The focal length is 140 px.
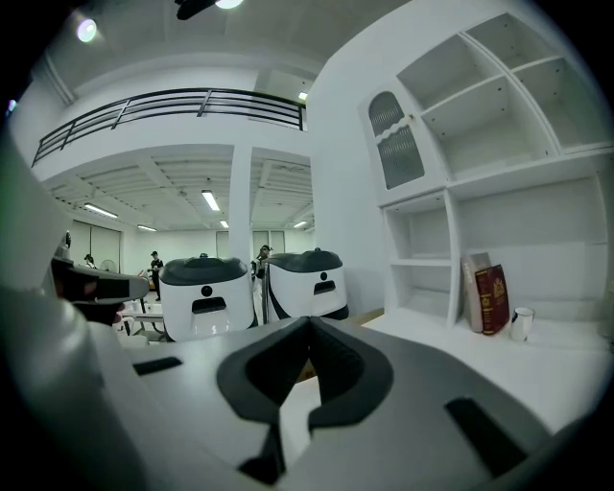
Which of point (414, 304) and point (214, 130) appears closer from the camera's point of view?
point (414, 304)

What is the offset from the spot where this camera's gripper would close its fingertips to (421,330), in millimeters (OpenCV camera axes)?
(433, 274, 314)

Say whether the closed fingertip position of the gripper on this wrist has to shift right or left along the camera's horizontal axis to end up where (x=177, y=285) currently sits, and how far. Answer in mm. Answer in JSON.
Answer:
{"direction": "left", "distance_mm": 639}

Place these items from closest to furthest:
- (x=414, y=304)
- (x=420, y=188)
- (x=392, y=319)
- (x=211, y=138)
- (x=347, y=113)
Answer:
(x=420, y=188) → (x=392, y=319) → (x=414, y=304) → (x=347, y=113) → (x=211, y=138)

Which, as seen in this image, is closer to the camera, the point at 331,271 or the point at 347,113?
the point at 331,271

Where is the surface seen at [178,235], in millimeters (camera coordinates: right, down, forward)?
(-5420, -376, 4834)

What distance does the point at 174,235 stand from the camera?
4759 mm

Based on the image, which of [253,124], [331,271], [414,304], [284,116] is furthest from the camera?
[284,116]

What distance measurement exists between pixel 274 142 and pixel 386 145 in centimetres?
164.8

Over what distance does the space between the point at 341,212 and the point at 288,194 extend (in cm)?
277.2

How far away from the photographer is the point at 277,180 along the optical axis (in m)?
2.974

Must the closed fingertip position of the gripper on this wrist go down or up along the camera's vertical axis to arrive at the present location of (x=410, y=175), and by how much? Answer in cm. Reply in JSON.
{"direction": "up", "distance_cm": 33.1}

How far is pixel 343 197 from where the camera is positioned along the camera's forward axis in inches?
50.45

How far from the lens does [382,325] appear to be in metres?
0.523

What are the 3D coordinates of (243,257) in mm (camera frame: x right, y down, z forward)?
(-698, 138, 1452)

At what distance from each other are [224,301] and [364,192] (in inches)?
46.63

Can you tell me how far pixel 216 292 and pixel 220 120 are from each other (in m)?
2.103

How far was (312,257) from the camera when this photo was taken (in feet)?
3.053

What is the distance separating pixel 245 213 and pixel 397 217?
143.2cm

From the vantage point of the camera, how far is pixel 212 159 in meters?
1.951

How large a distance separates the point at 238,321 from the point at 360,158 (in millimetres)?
1429

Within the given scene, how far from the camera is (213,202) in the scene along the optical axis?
2.953 meters

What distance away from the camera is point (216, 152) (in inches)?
58.86

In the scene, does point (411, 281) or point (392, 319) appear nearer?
point (392, 319)

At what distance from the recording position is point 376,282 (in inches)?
38.25

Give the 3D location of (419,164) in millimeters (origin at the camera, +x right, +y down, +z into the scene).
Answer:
(423, -307, 434)

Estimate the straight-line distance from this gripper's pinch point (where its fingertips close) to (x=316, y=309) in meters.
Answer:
0.856
